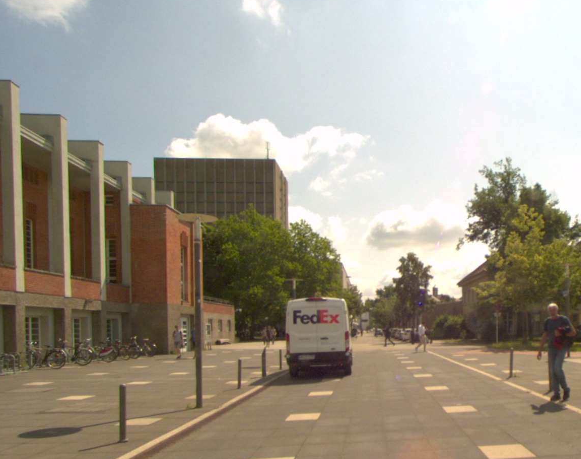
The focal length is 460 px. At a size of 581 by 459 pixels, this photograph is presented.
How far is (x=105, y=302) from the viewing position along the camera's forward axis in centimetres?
2790

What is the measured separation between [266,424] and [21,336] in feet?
55.5

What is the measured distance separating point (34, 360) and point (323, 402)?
14710 mm

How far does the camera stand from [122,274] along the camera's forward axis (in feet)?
102

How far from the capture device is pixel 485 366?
15.9 meters

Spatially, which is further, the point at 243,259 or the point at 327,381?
the point at 243,259

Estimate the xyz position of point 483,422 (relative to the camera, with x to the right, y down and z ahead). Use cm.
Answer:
(321, 317, 685)

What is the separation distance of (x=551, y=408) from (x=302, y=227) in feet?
218

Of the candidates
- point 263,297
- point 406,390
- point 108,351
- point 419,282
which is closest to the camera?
point 406,390

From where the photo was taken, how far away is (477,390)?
33.7 ft

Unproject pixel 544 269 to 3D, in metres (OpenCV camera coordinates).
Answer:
(15.72, 2.05, 26.10)

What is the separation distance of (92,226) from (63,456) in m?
26.3

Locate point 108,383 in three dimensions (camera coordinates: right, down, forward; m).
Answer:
(-5.54, 4.93, 15.95)

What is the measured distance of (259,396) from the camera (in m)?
11.9

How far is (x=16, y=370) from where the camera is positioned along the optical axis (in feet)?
69.4

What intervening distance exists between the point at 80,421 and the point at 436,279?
42.1m

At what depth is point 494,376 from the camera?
12583mm

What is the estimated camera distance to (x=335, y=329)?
14241mm

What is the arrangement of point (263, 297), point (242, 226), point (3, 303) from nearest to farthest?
point (3, 303) → point (263, 297) → point (242, 226)

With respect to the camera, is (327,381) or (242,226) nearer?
(327,381)

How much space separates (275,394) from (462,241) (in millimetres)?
39694

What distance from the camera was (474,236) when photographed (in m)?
48.5

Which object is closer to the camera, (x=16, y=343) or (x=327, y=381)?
(x=327, y=381)
